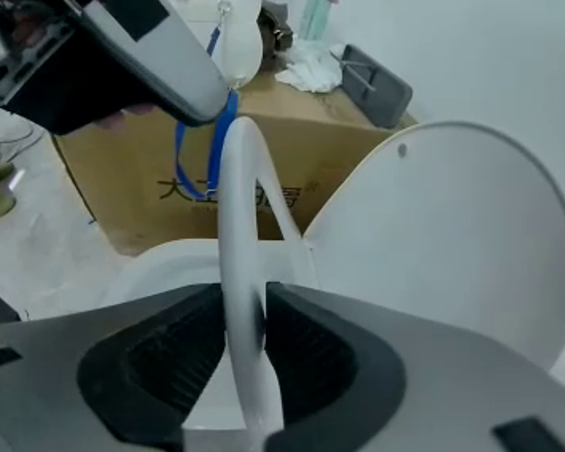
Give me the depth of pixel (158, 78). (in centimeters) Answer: 7.9 centimeters
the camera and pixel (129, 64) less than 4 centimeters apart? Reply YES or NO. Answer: NO
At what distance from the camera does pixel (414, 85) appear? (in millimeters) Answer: 528 millimeters
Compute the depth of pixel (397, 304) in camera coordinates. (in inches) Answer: 12.2 inches
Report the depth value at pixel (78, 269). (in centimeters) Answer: 72.5 centimeters
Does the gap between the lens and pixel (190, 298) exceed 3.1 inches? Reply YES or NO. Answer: YES
